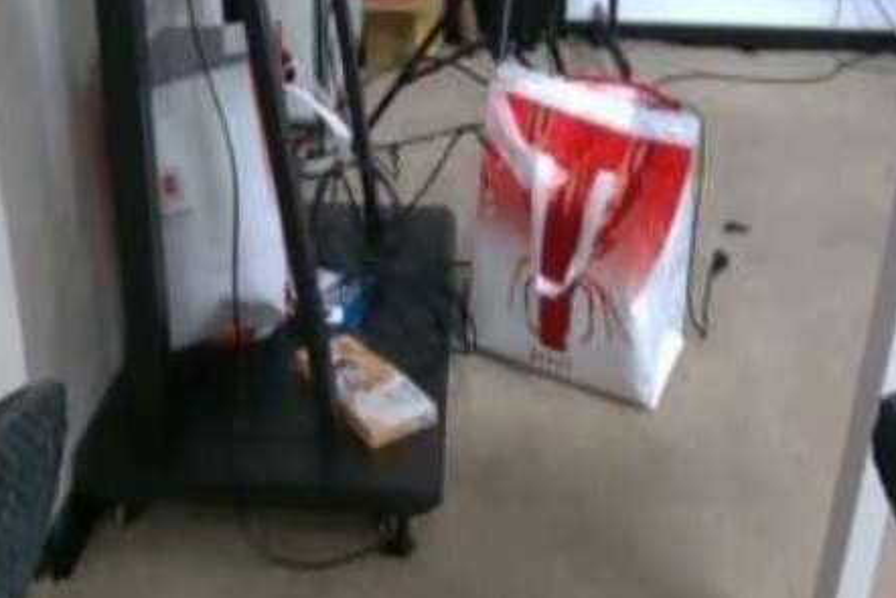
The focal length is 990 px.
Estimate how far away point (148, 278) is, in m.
1.075
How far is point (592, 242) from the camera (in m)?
1.280
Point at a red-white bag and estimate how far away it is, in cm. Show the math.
Location: (584, 217)
Edges: (477, 225), (693, 248)
Size in the image = √((693 - 477)² + (248 - 225)²) = 217 px
Physical size ≈ 29.1 cm
Depth = focal length · physical size / size in the image = 990 · 29.1 / 217 = 132.8 cm
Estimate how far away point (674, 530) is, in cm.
114.7
